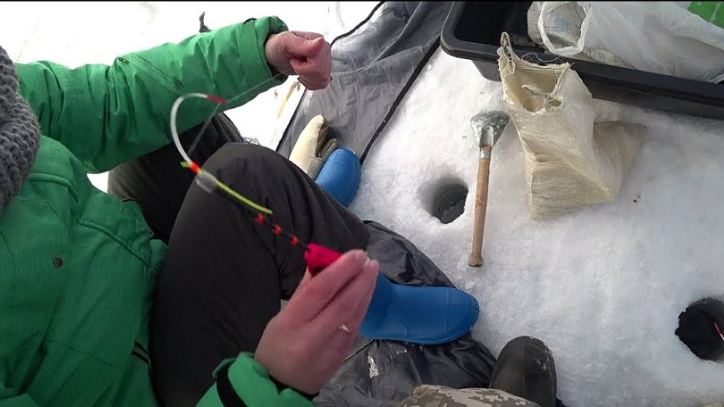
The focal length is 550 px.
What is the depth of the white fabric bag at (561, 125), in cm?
81.7
